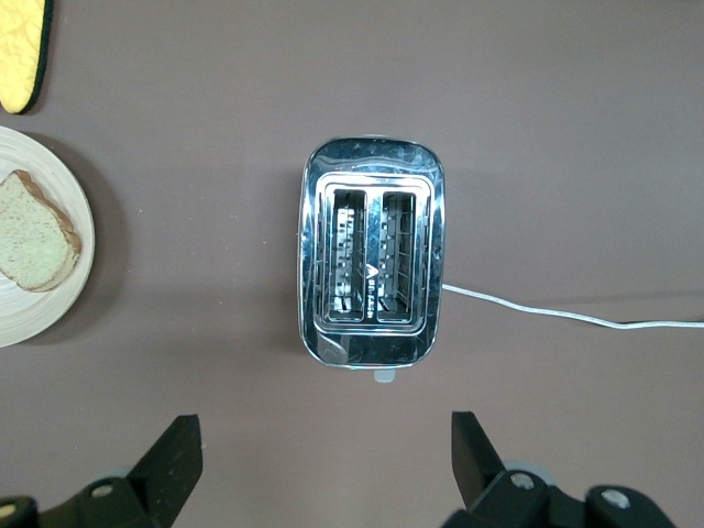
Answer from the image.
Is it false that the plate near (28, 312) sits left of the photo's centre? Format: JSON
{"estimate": "no"}
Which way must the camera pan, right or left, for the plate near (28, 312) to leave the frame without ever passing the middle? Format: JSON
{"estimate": "right"}
